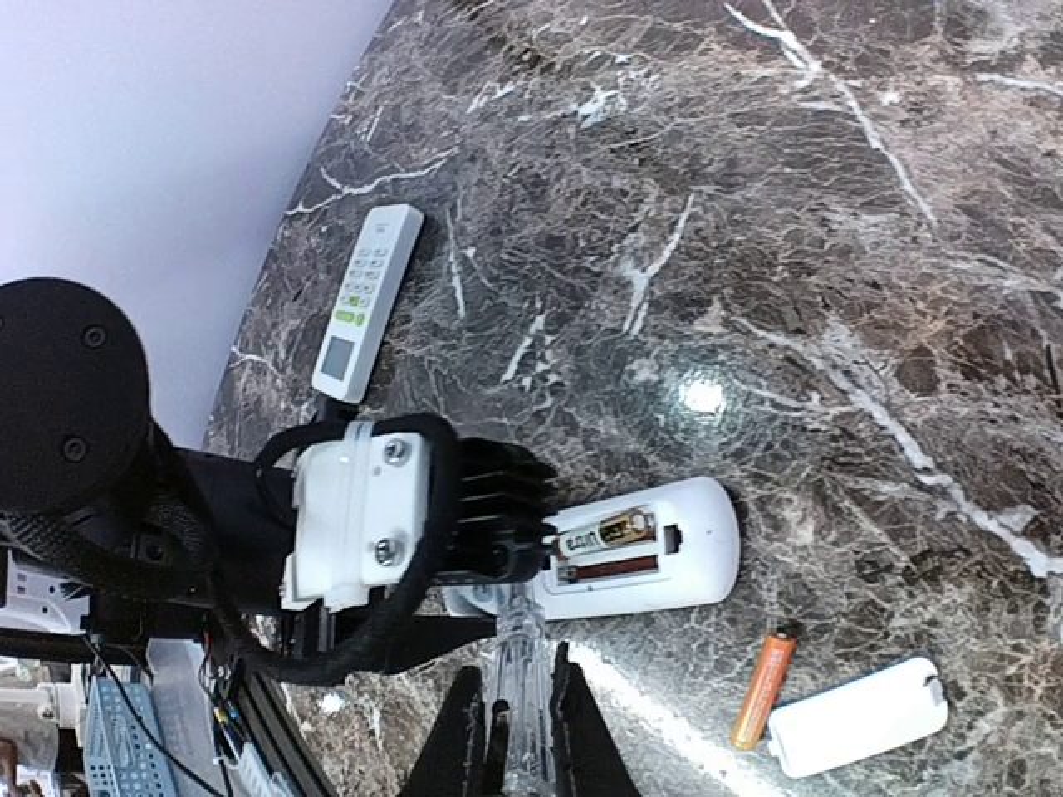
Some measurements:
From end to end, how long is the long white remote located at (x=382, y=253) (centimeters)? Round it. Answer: 14 centimeters
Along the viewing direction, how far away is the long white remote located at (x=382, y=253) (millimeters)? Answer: 364 millimeters
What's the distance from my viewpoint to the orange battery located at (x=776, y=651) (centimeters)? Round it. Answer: 16 centimeters
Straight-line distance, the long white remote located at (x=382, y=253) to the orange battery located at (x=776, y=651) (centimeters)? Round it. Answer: 32 centimeters
